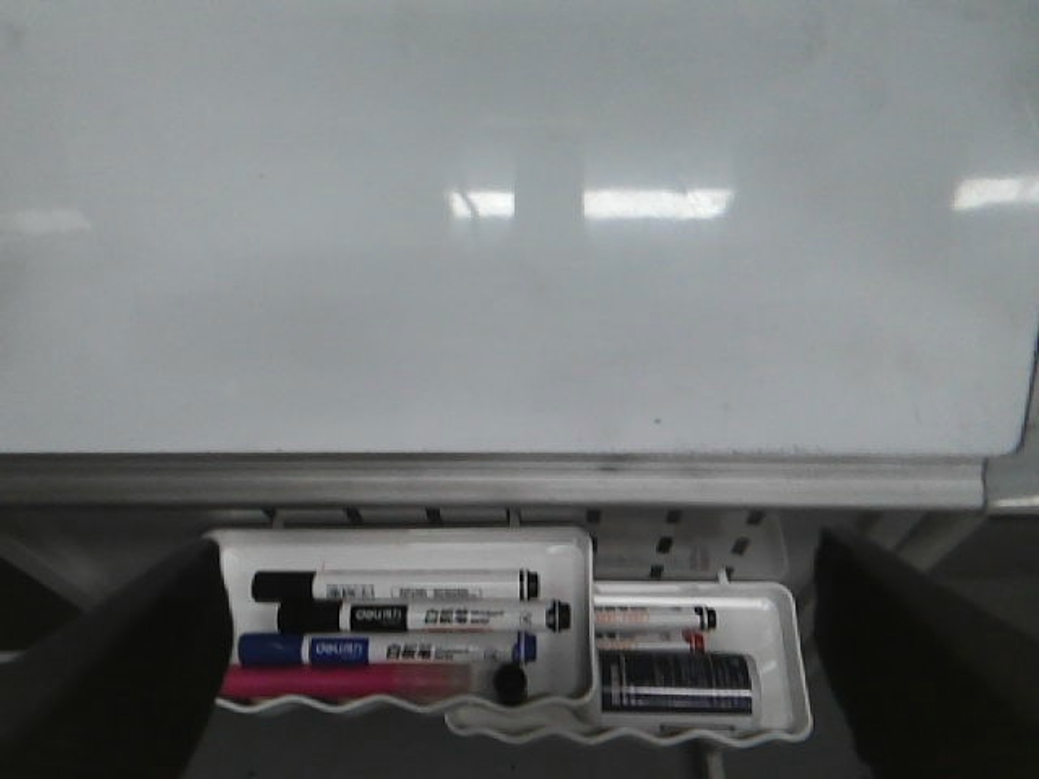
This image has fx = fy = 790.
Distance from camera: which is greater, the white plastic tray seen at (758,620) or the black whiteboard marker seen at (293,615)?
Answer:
white plastic tray
